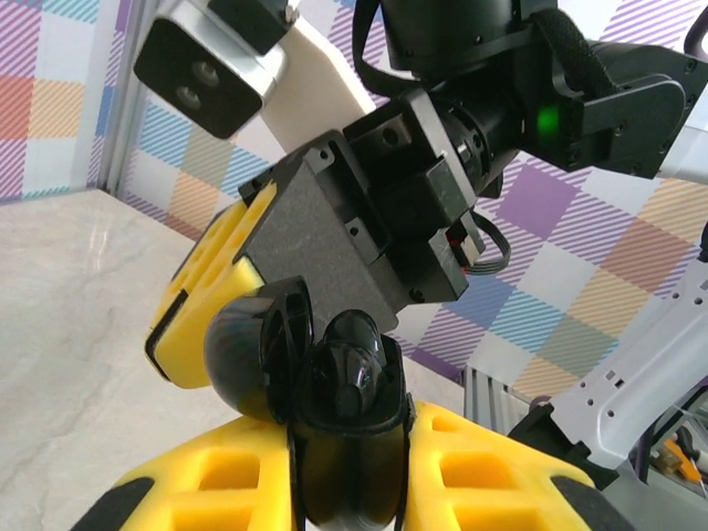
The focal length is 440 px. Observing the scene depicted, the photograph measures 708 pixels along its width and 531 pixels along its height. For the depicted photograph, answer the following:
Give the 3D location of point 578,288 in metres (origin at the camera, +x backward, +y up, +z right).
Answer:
(-0.676, -0.033, 0.360)

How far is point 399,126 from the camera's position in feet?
0.436

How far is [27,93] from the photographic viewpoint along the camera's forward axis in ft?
1.958

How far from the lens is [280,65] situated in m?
0.146

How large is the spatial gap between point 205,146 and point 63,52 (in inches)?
9.30

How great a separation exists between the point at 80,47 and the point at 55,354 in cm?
48.0

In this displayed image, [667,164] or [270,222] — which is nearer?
[270,222]

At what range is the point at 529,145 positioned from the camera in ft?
0.727

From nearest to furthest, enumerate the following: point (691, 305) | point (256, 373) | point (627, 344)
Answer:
1. point (256, 373)
2. point (691, 305)
3. point (627, 344)

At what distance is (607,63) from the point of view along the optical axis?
0.192 m

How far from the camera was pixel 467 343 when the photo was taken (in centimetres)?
74.8

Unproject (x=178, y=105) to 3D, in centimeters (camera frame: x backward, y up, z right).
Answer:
(-15.7, 5.9, -6.2)

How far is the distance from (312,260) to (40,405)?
37.7 centimetres

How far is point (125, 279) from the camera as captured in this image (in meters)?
0.572

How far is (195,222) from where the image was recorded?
2.682 ft

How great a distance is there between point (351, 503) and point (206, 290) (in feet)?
0.224

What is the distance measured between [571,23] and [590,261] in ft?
1.843

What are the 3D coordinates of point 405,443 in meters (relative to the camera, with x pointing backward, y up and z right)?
(-0.070, -0.028, 0.009)

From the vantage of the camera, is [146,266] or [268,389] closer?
[268,389]

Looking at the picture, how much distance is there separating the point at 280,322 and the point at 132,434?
38.1cm

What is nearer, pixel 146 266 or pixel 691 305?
pixel 691 305

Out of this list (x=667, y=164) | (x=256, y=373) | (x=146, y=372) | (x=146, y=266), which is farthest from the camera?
(x=146, y=266)

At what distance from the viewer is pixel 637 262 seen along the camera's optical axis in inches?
25.33
